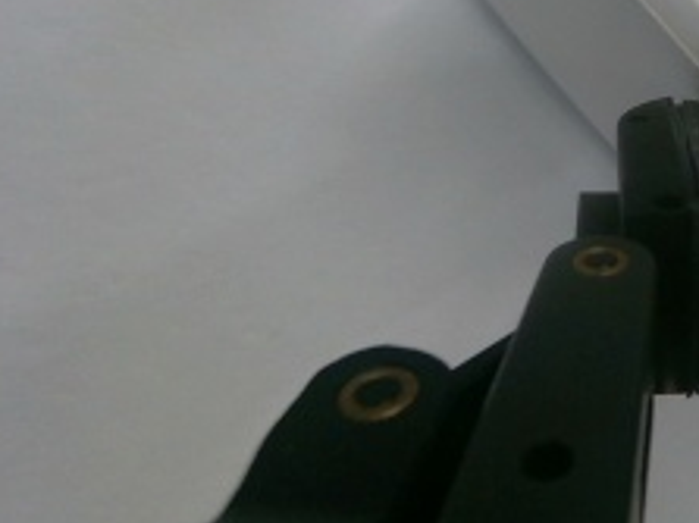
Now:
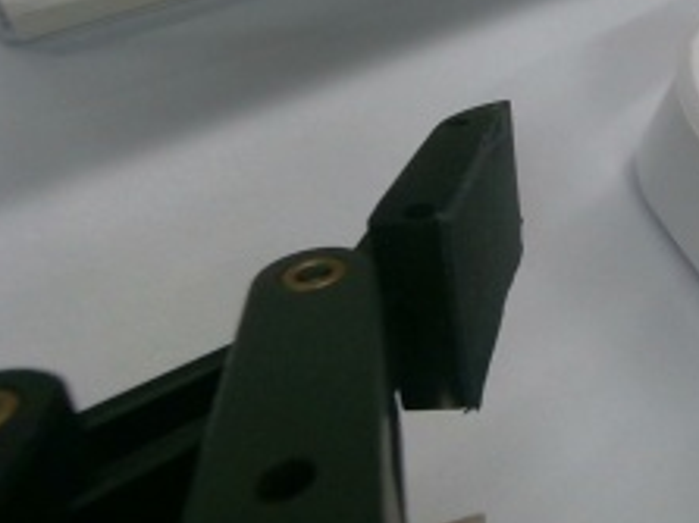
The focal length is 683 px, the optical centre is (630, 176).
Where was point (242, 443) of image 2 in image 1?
on the gripper
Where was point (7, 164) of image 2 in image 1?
out of view
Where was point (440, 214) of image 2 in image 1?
on the gripper
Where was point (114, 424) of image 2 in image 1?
on the gripper
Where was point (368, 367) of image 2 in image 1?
on the gripper
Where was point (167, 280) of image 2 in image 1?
out of view
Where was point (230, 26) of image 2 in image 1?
out of view
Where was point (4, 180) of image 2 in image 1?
out of view
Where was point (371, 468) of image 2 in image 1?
on the gripper
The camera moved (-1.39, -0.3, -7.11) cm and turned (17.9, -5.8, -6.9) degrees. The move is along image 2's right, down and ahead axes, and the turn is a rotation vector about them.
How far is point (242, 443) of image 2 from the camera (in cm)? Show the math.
Match in image 1: it moves with the camera, so can't triangulate
Estimated depth: about 5.4 cm
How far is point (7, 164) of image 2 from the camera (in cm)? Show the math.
Match in image 1: out of view, so can't triangulate
Estimated depth: about 17.4 cm
